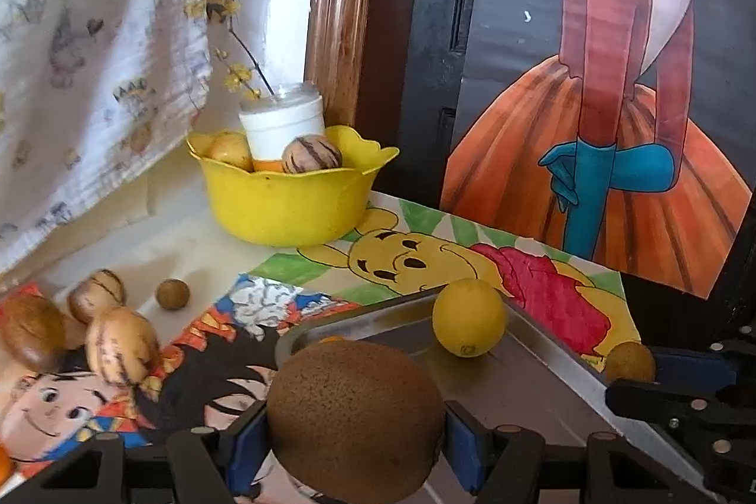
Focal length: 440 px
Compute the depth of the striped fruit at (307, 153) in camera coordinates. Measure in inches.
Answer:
14.1 in
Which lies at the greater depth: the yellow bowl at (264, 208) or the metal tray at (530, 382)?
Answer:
the yellow bowl
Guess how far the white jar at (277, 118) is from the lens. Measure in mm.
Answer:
375 mm
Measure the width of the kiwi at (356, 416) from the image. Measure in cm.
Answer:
5.4 cm
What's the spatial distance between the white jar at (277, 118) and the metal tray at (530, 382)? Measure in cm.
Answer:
31.3 cm
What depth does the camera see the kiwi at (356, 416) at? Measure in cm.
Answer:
12.4 cm
